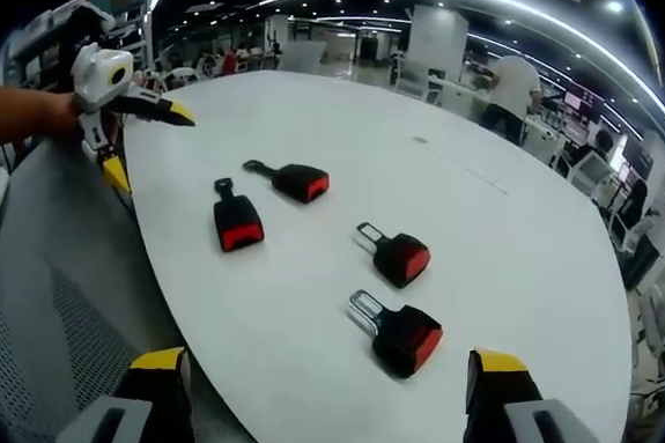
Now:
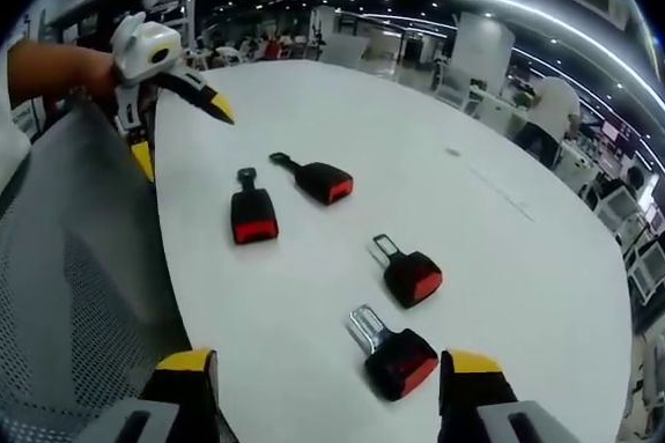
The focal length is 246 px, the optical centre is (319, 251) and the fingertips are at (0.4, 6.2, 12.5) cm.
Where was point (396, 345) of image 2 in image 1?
[398, 323]
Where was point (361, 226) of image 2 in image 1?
[343, 218]
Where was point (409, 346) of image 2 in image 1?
[412, 321]
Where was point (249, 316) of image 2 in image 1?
[248, 318]
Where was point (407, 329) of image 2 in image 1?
[406, 305]
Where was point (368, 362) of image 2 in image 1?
[374, 344]
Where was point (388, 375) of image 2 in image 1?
[398, 352]
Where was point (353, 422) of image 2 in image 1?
[371, 404]
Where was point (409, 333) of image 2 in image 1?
[409, 309]
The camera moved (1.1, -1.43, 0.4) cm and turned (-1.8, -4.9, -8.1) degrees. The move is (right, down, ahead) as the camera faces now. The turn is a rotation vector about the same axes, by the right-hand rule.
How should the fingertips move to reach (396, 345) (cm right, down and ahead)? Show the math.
Match in image 1: (398, 323)
Lens distortion: too large to triangulate
Estimated depth ~ 18.9 cm
Right of the camera ~ 6.5 cm
Down from the camera ~ 7.8 cm
Offset = (right, down, depth) - fingertips = (6.5, 7.8, 18.9) - (0.4, 6.2, 12.5) = (6.1, 1.6, 6.4) cm
Between the fingers? no
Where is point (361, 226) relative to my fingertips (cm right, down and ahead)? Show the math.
Match in image 1: (343, 218)
Lens distortion: small
Corrected for the turn = (343, 218) rotated by (1.8, 4.9, 8.1) degrees = (370, 215)
Disparity in y = 215 - 226 = -11 px
Pixels from centre = 215 - 251 = -36 px
Depth = (focal length * move down - pixels from centre * move ahead) / disparity = (246 * (-1.43) - (-36) * 0.4) / (-11) = (-351.78 - (-14.4)) / (-11) = -337.38 / (-11) = 30.7 cm
Right of the camera ~ 5.4 cm
Down from the camera ~ -3.3 cm
Offset = (right, down, depth) - fingertips = (5.4, -3.3, 30.7) - (0.4, 6.2, 12.5) = (5.0, -9.5, 18.2) cm
Between the fingers? no
